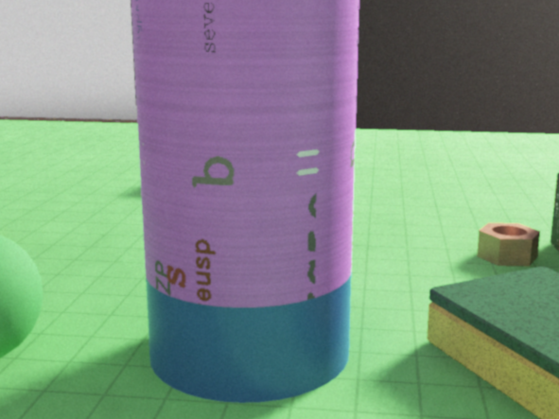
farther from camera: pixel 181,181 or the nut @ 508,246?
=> The nut @ 508,246
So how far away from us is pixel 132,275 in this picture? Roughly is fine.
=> 0.42 meters
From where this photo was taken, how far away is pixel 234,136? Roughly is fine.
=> 0.26 meters
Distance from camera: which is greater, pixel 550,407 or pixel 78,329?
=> Pixel 78,329
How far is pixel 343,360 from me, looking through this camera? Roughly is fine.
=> 0.31 meters
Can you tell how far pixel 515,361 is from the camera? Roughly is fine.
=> 0.28 meters
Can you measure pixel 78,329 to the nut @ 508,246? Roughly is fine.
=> 0.24 meters
